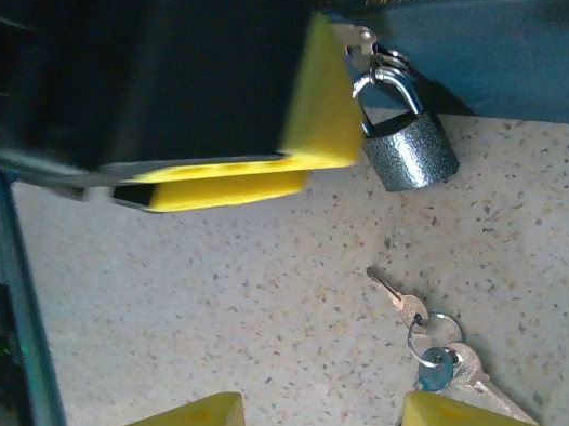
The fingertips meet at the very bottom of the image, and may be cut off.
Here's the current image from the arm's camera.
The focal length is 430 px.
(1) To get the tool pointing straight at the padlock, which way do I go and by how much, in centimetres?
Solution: About 3.3 cm to the right and 3.7 cm up.
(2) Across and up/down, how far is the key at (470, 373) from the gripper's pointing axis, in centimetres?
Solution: To line the gripper up with the key at (470, 373) in its own frame, it should move 5.5 cm to the right and 3.5 cm down.
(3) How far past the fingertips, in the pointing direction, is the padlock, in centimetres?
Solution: 9.6 cm along the approach axis.
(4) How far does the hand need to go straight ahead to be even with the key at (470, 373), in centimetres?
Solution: It's 5.2 cm.
